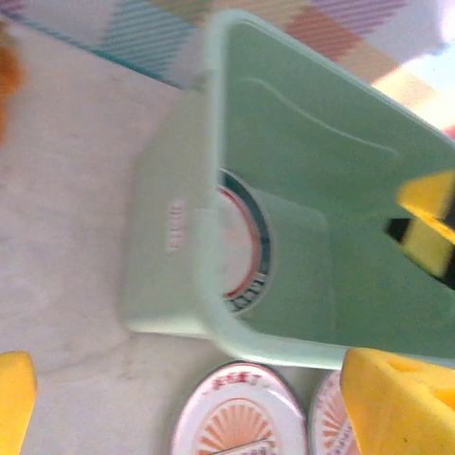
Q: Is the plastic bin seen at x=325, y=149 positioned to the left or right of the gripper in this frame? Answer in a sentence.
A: The plastic bin seen at x=325, y=149 is positioned to the gripper's right.
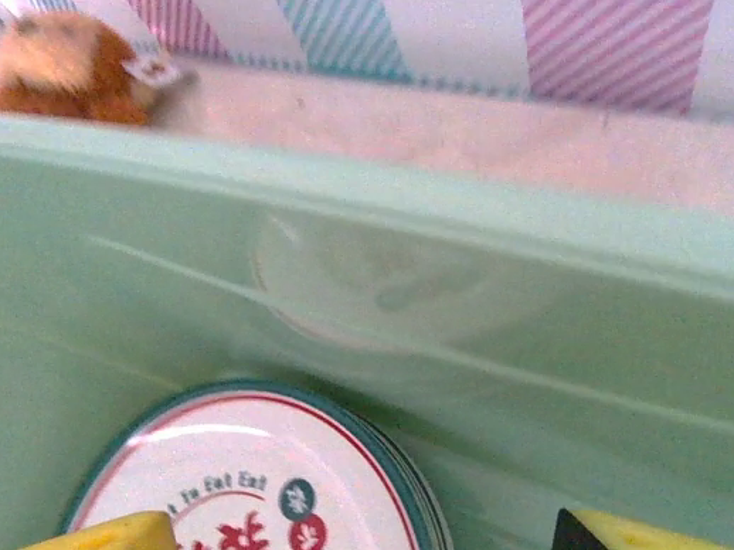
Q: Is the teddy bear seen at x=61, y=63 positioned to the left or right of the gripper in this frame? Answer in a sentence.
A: The teddy bear seen at x=61, y=63 is positioned to the gripper's left.
